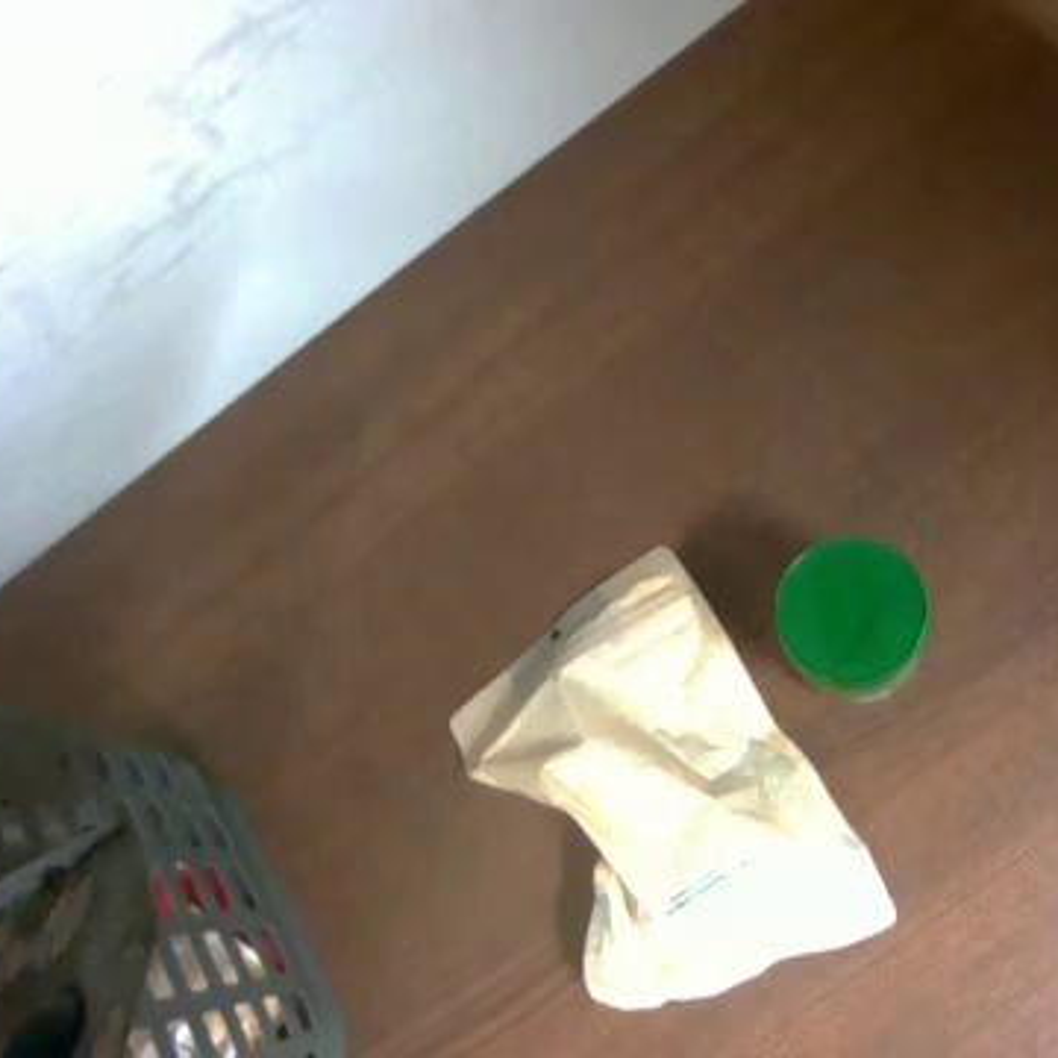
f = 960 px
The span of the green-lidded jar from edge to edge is 6.4 centimeters.
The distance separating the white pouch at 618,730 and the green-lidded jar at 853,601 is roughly 13.6 centimeters.
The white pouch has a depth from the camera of 47.0 centimeters.
